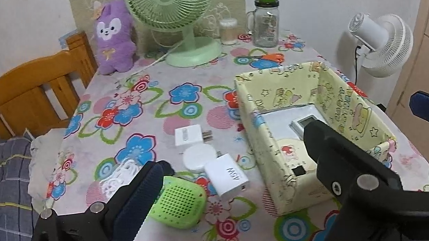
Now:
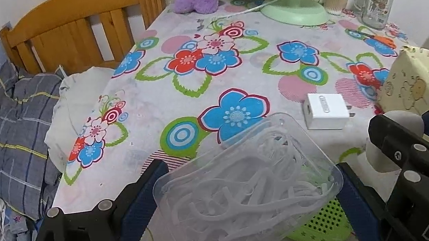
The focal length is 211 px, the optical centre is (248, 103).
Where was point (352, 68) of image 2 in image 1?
[228, 95]
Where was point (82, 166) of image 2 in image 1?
[54, 199]
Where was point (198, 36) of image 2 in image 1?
[117, 95]
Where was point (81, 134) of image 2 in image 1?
[51, 180]
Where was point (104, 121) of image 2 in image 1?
[63, 169]
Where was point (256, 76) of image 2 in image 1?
[150, 121]
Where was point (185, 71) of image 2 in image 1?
[107, 126]
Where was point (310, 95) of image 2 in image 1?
[176, 130]
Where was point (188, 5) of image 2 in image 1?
[109, 68]
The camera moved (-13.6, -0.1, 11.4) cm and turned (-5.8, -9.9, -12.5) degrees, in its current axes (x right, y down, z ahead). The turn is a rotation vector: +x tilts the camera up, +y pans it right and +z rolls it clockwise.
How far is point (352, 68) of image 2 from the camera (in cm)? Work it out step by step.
Same point in image 1: (228, 95)
Lens distortion: too large to triangulate
Depth by eye ~ 32.4 cm
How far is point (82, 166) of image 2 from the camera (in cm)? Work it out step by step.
Same point in image 1: (54, 199)
Lens distortion: too large to triangulate
Depth by eye ~ 18.1 cm
